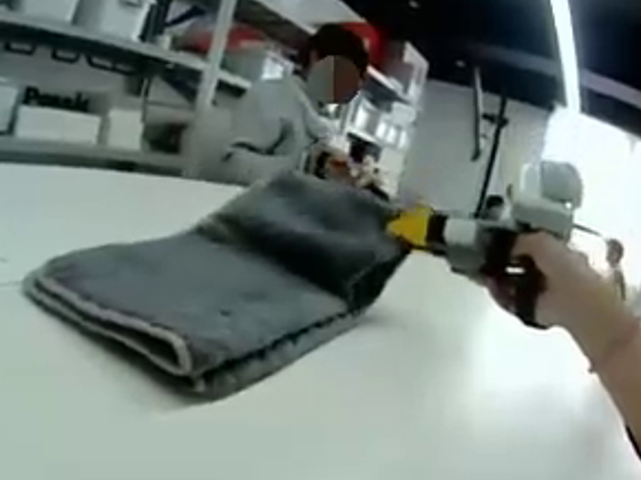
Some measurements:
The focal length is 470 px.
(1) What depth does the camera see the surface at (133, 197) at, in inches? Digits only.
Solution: 28.4
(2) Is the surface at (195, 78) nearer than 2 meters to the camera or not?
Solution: nope
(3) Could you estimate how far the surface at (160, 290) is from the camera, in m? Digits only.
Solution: 0.275
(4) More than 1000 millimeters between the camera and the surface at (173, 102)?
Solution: yep
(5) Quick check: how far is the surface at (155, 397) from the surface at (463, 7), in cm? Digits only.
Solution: 483.9
